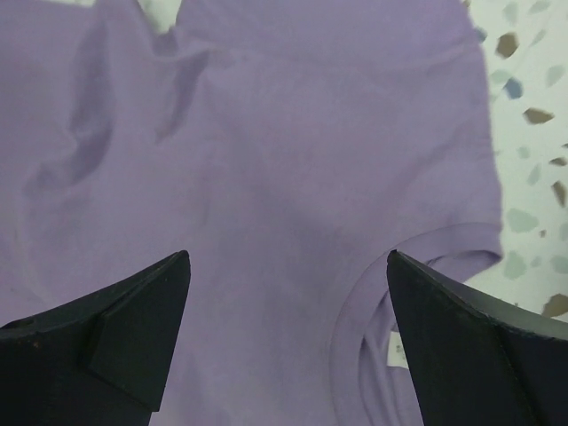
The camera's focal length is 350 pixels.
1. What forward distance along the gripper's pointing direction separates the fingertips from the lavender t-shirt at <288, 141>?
12.5 cm
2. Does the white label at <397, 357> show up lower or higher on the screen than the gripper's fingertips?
lower
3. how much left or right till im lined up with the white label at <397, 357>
7.5 cm right
